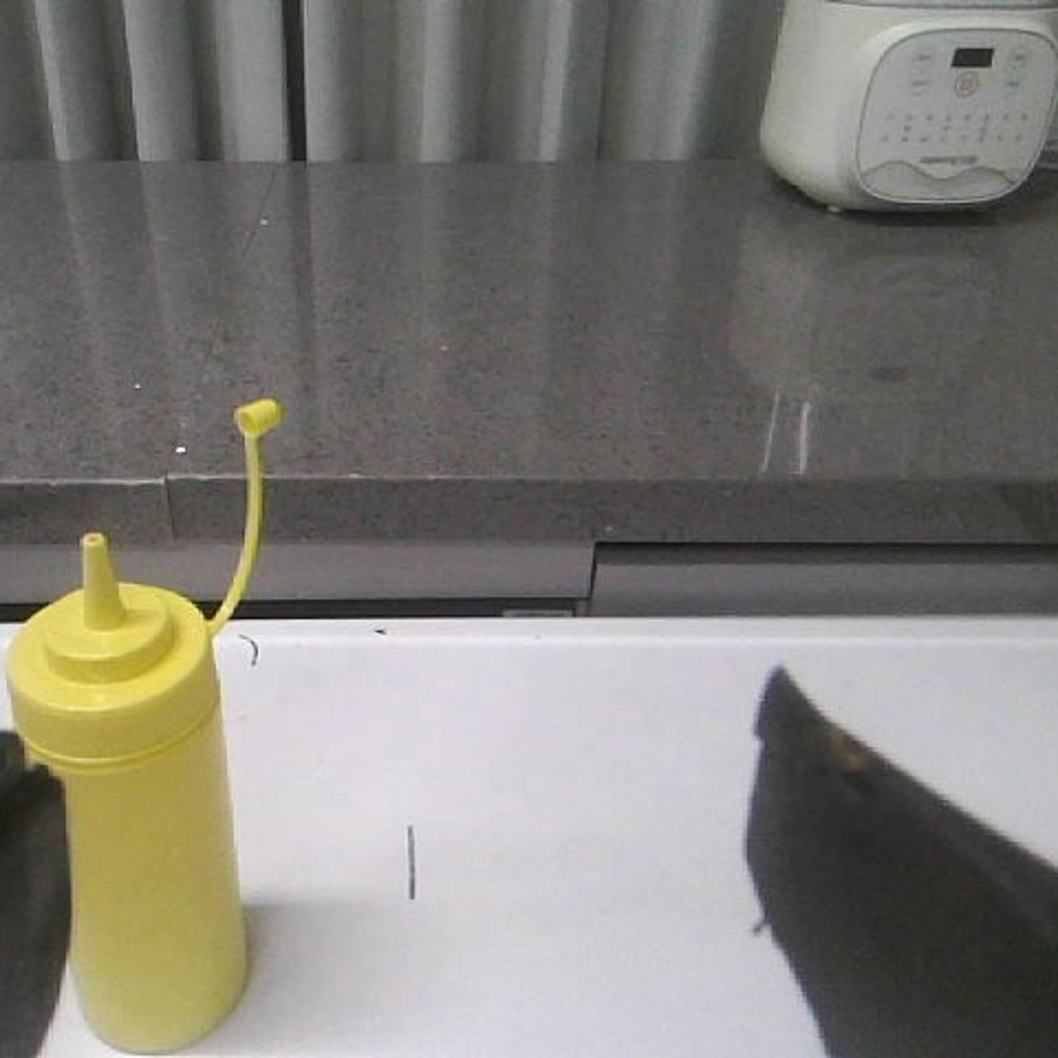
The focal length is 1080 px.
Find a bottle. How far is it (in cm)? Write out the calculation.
Pixel: (111, 673)
Edges: (14, 715), (221, 728)
Apparent size = sqrt((221 - 14)**2 + (728 - 715)**2) = 207 px
Actual size ~ 6.2 cm
Distance from the camera = focal length * actual size / apparent size = 1080 * 6.2 / 207 = 32.3 cm
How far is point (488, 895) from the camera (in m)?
0.45
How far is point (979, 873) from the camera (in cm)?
8.0
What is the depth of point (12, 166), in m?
1.09
